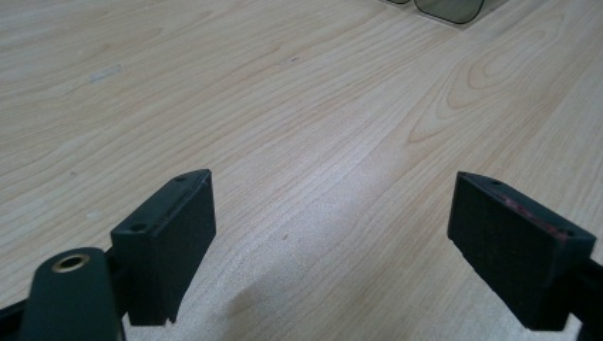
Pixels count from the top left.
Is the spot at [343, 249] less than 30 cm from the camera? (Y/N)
Y.

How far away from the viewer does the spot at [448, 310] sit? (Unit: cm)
11.3 cm.

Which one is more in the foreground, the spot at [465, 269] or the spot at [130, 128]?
The spot at [465, 269].

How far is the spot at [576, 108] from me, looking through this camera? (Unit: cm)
19.0 cm.

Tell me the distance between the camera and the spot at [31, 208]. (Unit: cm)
13.8 cm.

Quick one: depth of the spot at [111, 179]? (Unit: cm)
15.0 cm.

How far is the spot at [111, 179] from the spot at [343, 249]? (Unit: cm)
11.6 cm.

